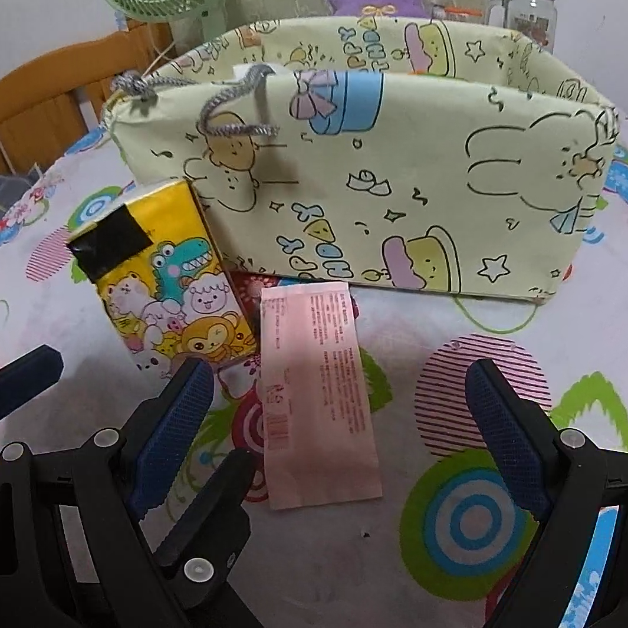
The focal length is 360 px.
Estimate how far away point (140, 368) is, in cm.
12.5
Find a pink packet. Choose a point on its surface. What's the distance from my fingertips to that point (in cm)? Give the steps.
Where the fingertips would meet: pixel (341, 365), depth ~ 12.9 cm
Pink packet: pixel (319, 453), depth ~ 11.4 cm
Forward = object depth - fingertip depth = 11.4 - 12.9 = -1.5 cm
Right of the fingertips ~ -0.8 cm
Down from the fingertips ~ 2.9 cm
Distance = sqrt(forward**2 + right**2 + down**2) = sqrt((-1.5)**2 + (-0.8)**2 + 2.9**2) = 3.4 cm
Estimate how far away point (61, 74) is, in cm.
53.6
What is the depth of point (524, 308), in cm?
15.4
